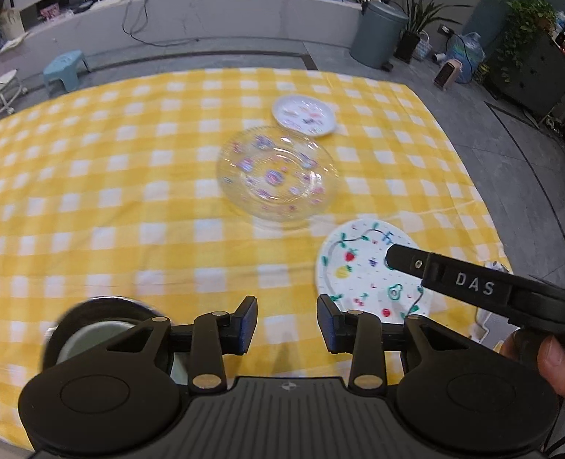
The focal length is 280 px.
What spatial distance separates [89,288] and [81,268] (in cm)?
2.5

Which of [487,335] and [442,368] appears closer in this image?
[442,368]

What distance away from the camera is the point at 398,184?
0.366 metres

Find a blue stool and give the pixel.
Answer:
(64,69)

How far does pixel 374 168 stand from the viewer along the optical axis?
0.372 metres

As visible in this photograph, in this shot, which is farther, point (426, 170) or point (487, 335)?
point (426, 170)

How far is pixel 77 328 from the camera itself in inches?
5.48

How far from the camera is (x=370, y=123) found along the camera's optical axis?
42.1cm

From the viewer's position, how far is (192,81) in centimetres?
40.4

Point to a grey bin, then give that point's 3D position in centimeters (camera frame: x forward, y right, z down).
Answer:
[377, 34], at (117.1, 51.6, -107.9)

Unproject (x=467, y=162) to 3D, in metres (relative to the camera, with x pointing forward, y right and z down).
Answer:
(1.108, 0.908, -0.338)

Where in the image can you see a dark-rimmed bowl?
(99,336)

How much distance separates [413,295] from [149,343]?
0.285 meters

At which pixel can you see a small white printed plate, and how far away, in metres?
[304,114], 0.396 metres

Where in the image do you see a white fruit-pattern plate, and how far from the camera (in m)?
[360,274], 0.285 m

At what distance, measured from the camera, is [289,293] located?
270 millimetres

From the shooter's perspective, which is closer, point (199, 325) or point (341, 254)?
point (199, 325)

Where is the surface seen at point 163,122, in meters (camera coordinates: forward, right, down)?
(0.349, -0.172, -0.155)

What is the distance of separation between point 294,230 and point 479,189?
1171 millimetres

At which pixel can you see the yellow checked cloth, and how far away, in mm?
(121, 182), 295 mm

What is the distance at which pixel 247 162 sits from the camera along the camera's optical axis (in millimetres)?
330

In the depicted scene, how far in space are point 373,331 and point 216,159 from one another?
29.8 centimetres

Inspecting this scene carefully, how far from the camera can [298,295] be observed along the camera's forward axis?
0.271 meters
